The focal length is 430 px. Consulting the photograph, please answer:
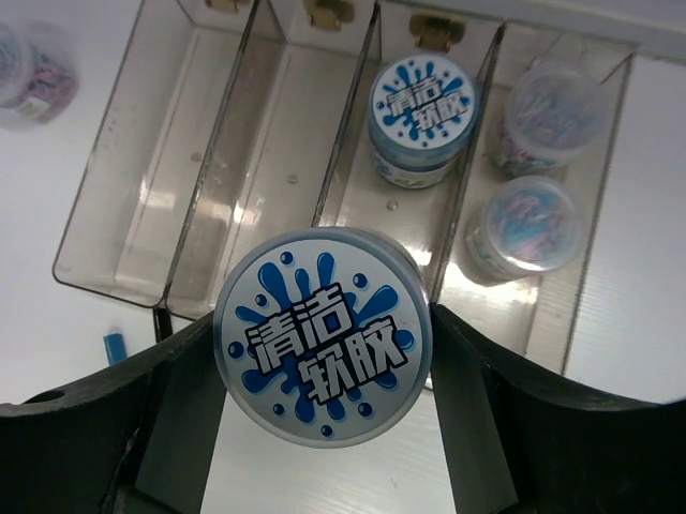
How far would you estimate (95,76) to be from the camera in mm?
345

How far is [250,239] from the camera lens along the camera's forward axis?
0.315 metres

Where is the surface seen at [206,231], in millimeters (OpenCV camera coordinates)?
(-93, -19, 284)

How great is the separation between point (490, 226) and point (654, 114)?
0.168 m

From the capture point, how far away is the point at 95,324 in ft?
1.042

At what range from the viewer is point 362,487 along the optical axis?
28.8 centimetres

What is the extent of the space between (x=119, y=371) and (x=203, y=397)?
2.1 cm

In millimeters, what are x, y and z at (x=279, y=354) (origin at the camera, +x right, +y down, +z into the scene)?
(-19, 27, 120)

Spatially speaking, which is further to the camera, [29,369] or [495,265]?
[29,369]

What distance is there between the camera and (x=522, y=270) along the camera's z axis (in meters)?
0.253

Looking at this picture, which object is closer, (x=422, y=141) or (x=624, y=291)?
(x=422, y=141)

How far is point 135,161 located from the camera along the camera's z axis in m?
0.314

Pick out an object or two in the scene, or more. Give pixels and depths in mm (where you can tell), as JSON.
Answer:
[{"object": "matching tub", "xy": [421, 102], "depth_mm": 243}, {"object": "clear beige four-compartment tray", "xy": [107, 281]}]

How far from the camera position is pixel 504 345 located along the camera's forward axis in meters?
0.291

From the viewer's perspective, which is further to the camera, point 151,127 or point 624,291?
point 151,127

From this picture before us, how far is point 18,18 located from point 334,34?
0.908ft

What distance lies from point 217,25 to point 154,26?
53 mm

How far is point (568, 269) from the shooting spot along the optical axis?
0.287 metres
